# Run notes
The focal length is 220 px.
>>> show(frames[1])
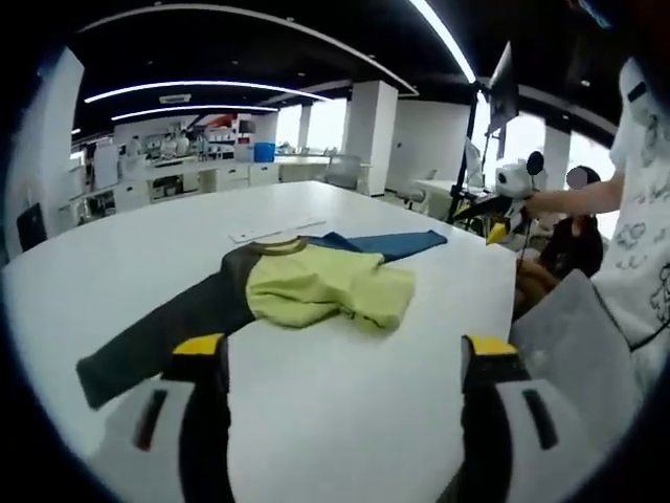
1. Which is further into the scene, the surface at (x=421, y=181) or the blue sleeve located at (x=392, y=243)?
surface at (x=421, y=181)
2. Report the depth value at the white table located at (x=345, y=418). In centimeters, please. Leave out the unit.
17.5
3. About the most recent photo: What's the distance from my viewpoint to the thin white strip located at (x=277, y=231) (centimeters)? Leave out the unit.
57.7
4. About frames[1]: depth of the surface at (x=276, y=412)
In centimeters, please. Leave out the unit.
17.1
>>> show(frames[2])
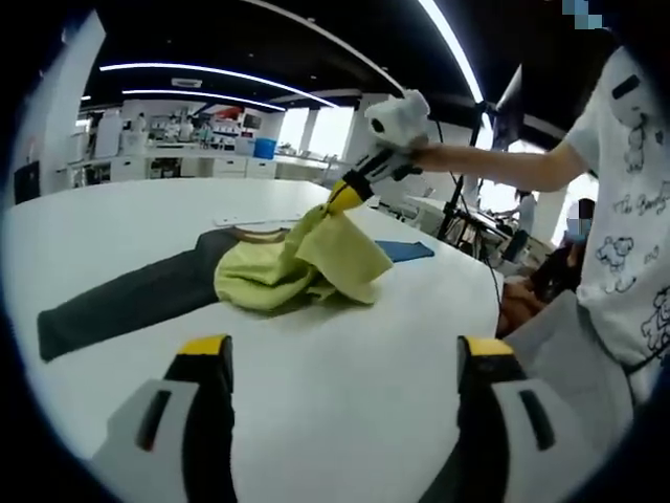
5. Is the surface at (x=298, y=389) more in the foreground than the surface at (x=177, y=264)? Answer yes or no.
yes
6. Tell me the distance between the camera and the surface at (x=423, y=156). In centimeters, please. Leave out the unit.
28.7
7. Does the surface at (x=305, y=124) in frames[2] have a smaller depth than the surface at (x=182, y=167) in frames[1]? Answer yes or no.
no
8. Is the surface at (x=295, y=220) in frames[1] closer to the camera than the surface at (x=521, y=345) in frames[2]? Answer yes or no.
no
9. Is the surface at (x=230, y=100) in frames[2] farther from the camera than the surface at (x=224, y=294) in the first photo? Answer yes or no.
yes
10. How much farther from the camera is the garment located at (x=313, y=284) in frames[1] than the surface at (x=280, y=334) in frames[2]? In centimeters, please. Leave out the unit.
9.7
